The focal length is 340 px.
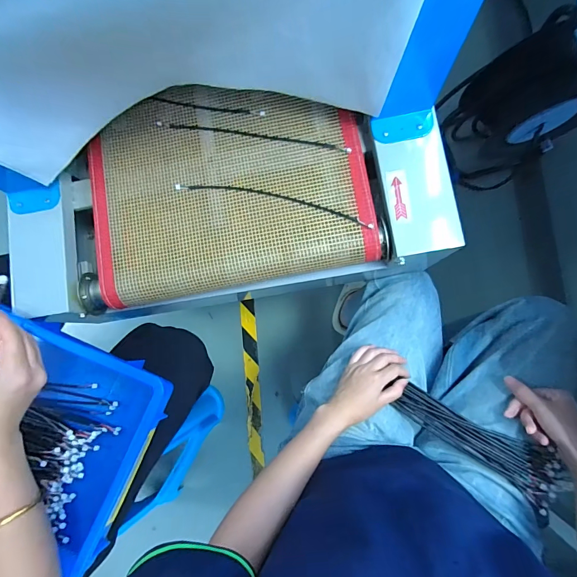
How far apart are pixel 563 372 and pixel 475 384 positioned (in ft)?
0.345

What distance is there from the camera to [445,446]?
489mm

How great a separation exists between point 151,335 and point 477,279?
3.109 ft

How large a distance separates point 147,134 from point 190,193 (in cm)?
11.5

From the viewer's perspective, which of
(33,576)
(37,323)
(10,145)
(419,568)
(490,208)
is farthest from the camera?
(490,208)

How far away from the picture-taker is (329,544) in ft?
0.902

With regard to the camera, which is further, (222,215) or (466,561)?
(222,215)

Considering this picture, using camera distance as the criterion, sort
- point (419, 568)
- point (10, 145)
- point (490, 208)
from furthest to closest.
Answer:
point (490, 208)
point (10, 145)
point (419, 568)

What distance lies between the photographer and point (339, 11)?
1.079 ft

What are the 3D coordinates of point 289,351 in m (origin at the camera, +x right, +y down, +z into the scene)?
(0.002, 0.185, 1.014)

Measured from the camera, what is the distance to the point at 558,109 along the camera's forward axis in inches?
31.20

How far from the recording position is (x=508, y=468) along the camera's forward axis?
448 millimetres

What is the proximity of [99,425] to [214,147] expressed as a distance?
0.432m

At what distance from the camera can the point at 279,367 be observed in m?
1.013

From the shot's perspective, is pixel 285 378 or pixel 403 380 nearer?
pixel 403 380

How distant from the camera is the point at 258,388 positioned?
1012 mm

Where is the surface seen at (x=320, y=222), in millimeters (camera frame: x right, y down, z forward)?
(44, -91, 473)

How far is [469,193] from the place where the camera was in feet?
3.359

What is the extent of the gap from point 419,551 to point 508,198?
993mm

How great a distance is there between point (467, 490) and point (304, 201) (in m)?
0.433

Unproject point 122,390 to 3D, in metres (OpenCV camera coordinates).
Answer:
(-0.241, 0.148, 0.500)

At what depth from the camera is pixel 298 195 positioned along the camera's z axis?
473 mm

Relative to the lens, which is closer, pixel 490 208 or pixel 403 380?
pixel 403 380
